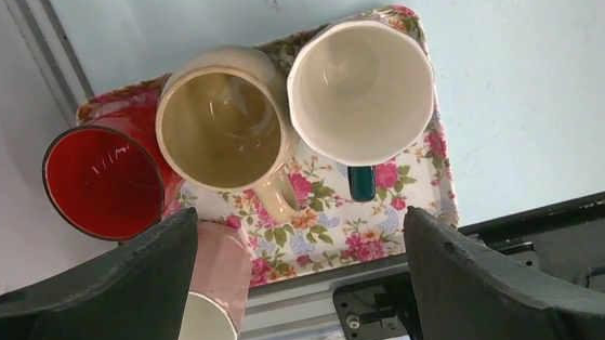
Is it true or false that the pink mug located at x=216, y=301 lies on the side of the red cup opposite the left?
true

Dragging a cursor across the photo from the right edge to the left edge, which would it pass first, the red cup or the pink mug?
the pink mug

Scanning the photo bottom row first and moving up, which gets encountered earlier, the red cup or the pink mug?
the pink mug

